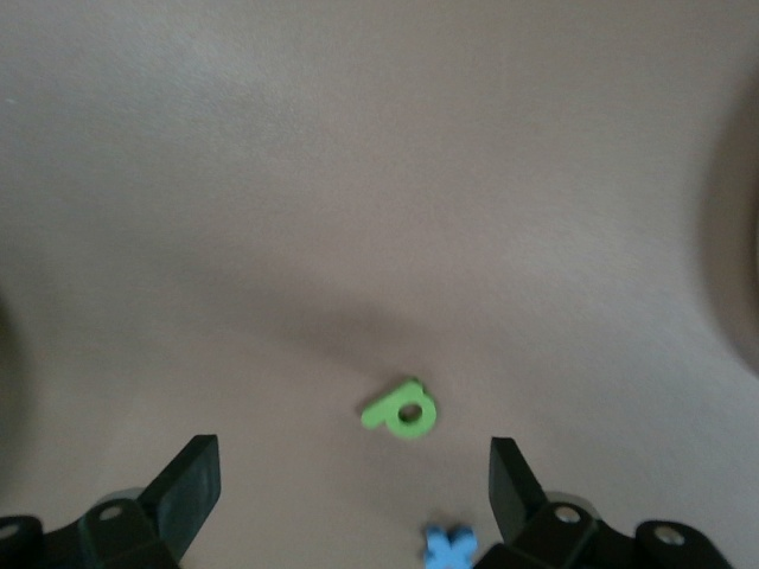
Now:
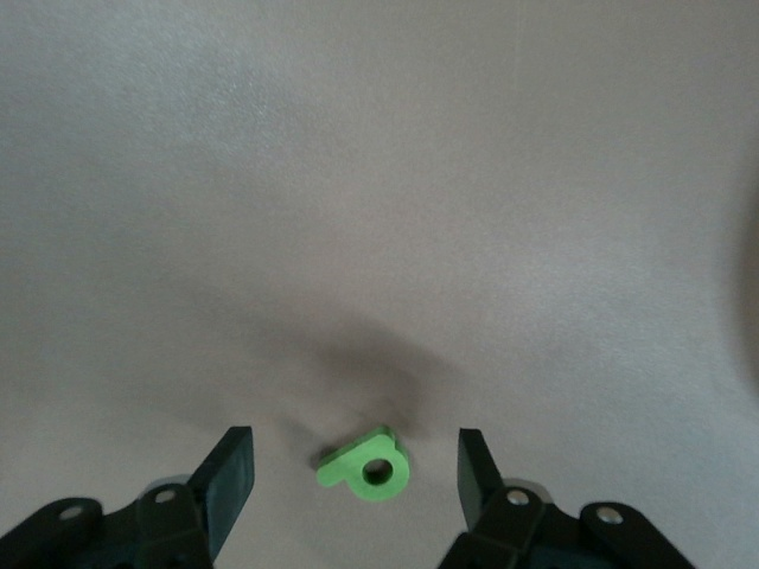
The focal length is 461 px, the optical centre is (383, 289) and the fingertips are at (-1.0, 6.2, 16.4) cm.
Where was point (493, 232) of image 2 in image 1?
[493, 215]
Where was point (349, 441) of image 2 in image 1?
[384, 389]
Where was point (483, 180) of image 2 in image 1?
[482, 173]
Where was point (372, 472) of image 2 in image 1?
[405, 414]
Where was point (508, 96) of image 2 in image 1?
[499, 104]
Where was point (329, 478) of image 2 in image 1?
[371, 420]
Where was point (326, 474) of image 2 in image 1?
[368, 417]
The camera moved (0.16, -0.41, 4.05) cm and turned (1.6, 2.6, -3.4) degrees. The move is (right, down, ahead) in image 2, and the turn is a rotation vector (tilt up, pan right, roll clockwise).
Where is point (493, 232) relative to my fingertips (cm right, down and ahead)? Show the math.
Same point in image 1: (493, 215)
Lens distortion: small
Corrected for the turn = (493, 215) rotated by (-1.6, -2.6, 3.4) degrees = (474, 235)
Parallax in x = 474 - 493 = -19 px
Pixels from centre = 474 - 383 = 91 px
Depth = (focal length * move right - pixels from centre * move ahead) / parallax = (461 * 0.16 - 91 * 4.05) / (-19) = (73.76 - 368.55) / (-19) = -294.79 / (-19) = 15.5 cm
Right of the camera = (x - centre x) * depth / focal length = (493 - 383) * 15.5 / 461 = 3.7 cm
Down from the camera = (y - centre y) * depth / focal length = (232 - 289) * 15.5 / 461 = -1.9 cm
From the fingertips = (right, down, depth) - fingertips = (3.7, -1.9, 15.5) - (-1.0, 6.2, 16.4) = (4.7, -8.1, -0.9) cm
Would closing now pinch that exact spot? no
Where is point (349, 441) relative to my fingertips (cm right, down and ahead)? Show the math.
Same point in image 1: (384, 389)
Lens distortion: small
Corrected for the turn = (384, 389) rotated by (-1.6, -2.6, 3.4) degrees = (357, 402)
Parallax in y = 402 - 441 = -39 px
Pixels from centre = 402 - 289 = 113 px
Depth = (focal length * move down - pixels from centre * move ahead) / parallax = (461 * (-0.41) - 113 * 4.05) / (-39) = (-189.01 - 457.65) / (-39) = -646.66 / (-39) = 16.6 cm
Right of the camera = (x - centre x) * depth / focal length = (349 - 383) * 16.6 / 461 = -1.2 cm
Down from the camera = (y - centre y) * depth / focal length = (441 - 289) * 16.6 / 461 = 5.5 cm
From the fingertips = (right, down, depth) - fingertips = (-1.2, 5.5, 16.6) - (-1.0, 6.2, 16.4) = (-0.2, -0.7, 0.2) cm
Would closing now pinch that exact spot? yes
